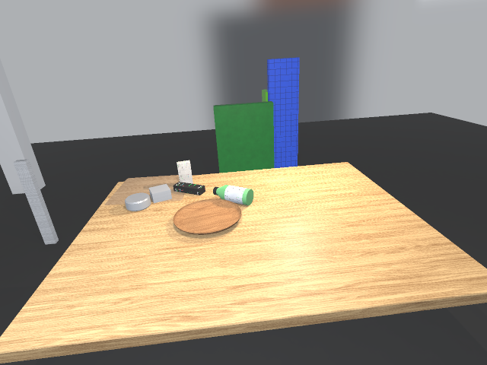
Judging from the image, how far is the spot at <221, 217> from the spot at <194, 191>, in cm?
22
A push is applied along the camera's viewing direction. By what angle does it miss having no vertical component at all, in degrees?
23
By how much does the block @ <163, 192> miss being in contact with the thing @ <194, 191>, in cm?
2
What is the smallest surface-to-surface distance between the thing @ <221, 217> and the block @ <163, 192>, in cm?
12
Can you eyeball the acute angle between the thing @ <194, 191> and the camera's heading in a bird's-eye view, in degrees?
64
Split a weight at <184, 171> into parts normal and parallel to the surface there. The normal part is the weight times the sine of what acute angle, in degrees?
0
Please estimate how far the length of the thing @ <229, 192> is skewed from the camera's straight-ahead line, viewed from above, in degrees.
60
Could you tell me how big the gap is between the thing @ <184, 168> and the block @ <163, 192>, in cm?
6
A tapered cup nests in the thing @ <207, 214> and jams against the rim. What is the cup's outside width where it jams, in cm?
21
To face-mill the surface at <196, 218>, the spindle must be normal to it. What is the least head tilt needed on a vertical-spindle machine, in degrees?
0
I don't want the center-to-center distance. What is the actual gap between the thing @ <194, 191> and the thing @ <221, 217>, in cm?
8
